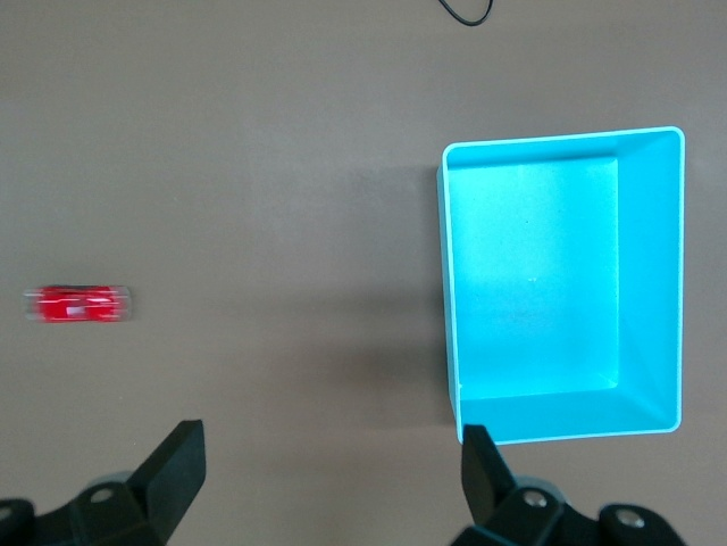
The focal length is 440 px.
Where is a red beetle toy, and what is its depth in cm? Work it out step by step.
Location: (61, 302)
Opposite edges: (26, 304), (130, 304)
Apparent size = 130 - 26 = 104 px
True size ≈ 13.4 cm
Distance from the camera = focal length · true size / apparent size = 440 · 13.4 / 104 = 56.7 cm
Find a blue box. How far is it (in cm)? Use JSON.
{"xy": [563, 226], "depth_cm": 54.2}
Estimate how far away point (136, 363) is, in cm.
56.5
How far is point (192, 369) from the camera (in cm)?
56.6
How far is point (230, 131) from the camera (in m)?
0.531
